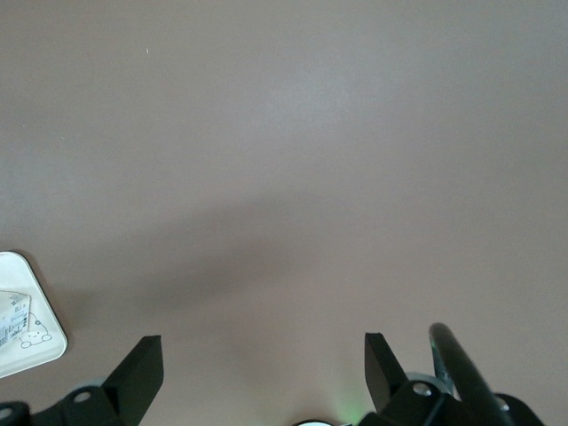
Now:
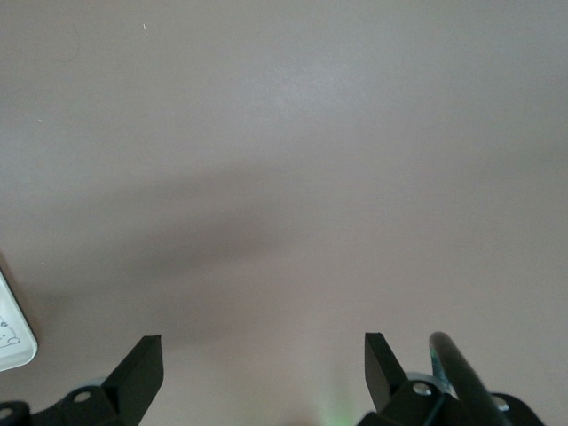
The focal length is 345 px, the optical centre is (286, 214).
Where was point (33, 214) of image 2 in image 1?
[60, 221]
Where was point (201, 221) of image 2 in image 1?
[207, 219]
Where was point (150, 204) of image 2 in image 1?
[161, 206]
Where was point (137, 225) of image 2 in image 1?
[150, 226]
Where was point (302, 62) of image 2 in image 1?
[287, 70]
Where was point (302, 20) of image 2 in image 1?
[284, 34]
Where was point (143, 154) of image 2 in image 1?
[152, 162]
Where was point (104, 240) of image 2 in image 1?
[122, 242]
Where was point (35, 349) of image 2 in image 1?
[65, 345]
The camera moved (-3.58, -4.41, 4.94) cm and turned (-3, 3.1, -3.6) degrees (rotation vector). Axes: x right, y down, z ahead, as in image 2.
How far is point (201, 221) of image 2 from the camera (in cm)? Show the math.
Same point in image 1: (207, 219)
Lens distortion: small
Corrected for the turn = (207, 219) rotated by (3, -3.1, 3.6) degrees = (187, 195)
Disparity in y = 195 - 221 = -26 px
Pixels from centre = 195 - 214 = -19 px
Depth = (focal length * move down - pixels from centre * move ahead) / disparity = (345 * (-4.41) - (-19) * 4.94) / (-26) = (-1521.45 - (-93.86)) / (-26) = -1427.59 / (-26) = 54.9 cm
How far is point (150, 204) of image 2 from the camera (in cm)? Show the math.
Same point in image 1: (161, 206)
Lens distortion: small
Corrected for the turn = (161, 206) rotated by (3, -3.1, 3.6) degrees = (140, 179)
Disparity in y = 179 - 204 = -25 px
Pixels from centre = 179 - 214 = -35 px
Depth = (focal length * move down - pixels from centre * move ahead) / disparity = (345 * (-4.41) - (-35) * 4.94) / (-25) = (-1521.45 - (-172.9)) / (-25) = -1348.55 / (-25) = 53.9 cm
